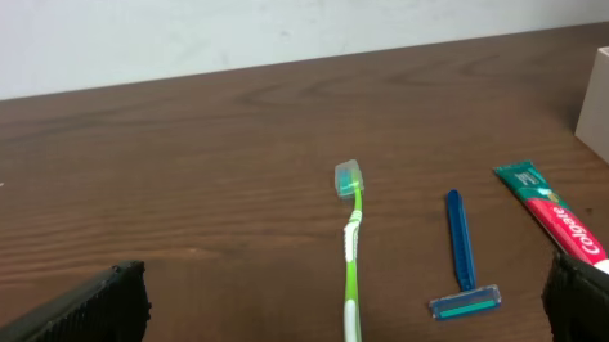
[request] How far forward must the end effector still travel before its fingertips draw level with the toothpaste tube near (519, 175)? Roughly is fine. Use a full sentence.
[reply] Only counting the approach direction, the toothpaste tube near (519, 175) is forward of the fingertip plane by 23 cm.
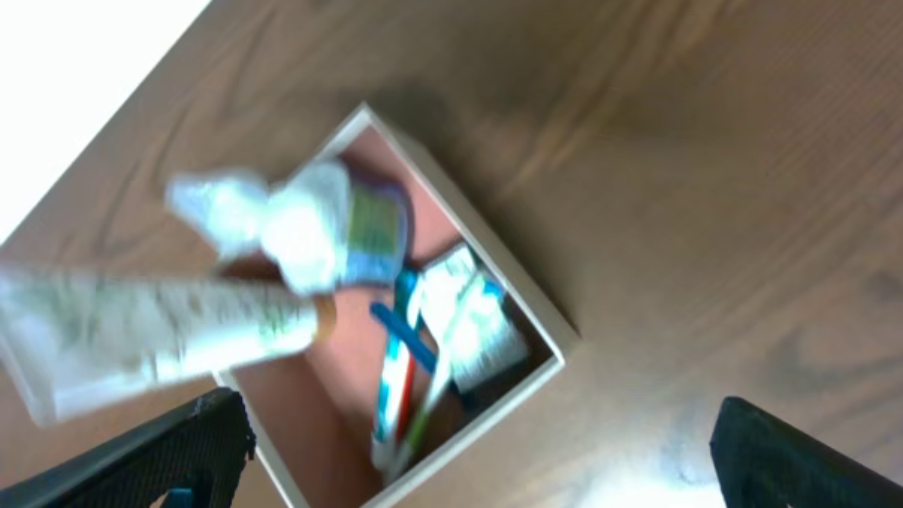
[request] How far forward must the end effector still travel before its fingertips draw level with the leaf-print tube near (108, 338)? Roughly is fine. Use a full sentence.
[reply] Only counting the approach direction, the leaf-print tube near (108, 338) is forward of the fingertip plane by 12 cm.
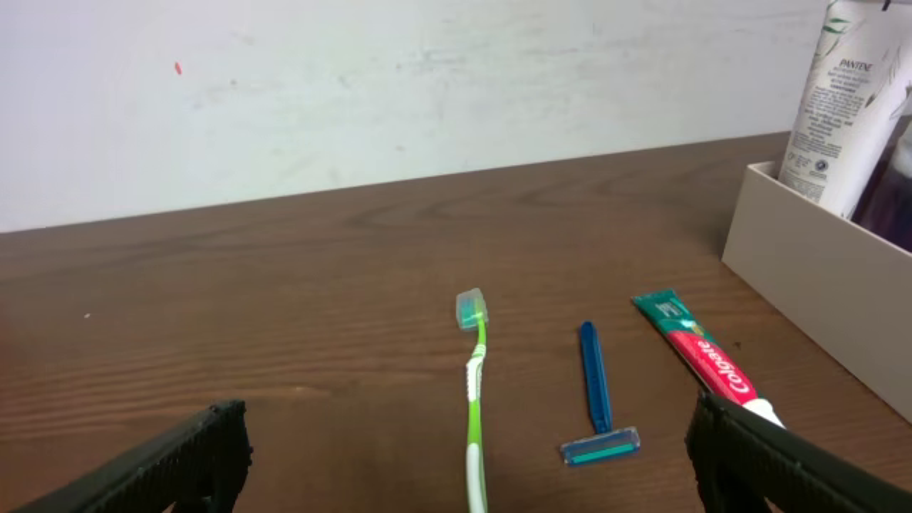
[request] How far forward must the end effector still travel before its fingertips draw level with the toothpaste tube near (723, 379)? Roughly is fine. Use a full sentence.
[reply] Only counting the approach direction, the toothpaste tube near (723, 379) is forward of the fingertip plane by 15 cm.
